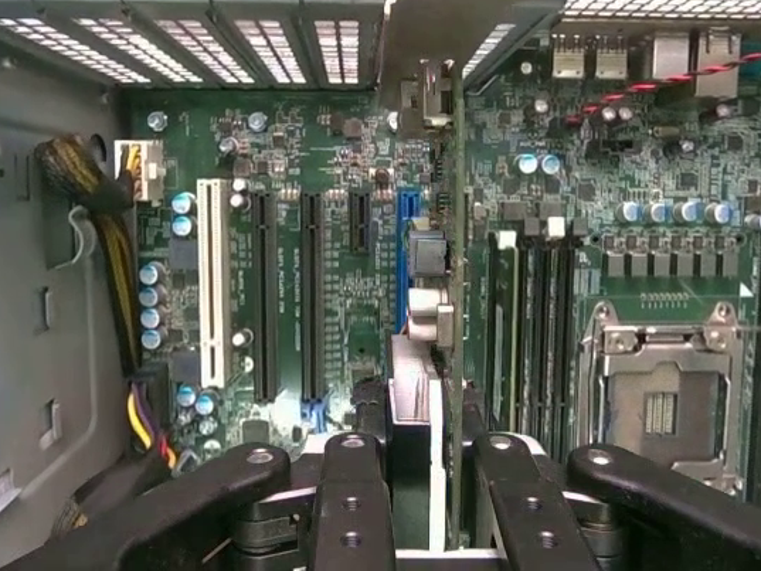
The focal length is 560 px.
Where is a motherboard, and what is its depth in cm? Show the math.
Location: (618, 220)
Edge pixels: (139, 249), (758, 277)
Size in the image = sqrt((758 - 139)^2 + (277 - 249)^2) = 620 px
Actual size ≈ 27.4 cm
Distance from the camera = focal length * actual size / size in the image = 560 * 27.4 / 620 = 24.7 cm
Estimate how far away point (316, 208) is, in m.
0.234
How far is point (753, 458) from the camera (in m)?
0.254
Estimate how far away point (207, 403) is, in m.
0.236
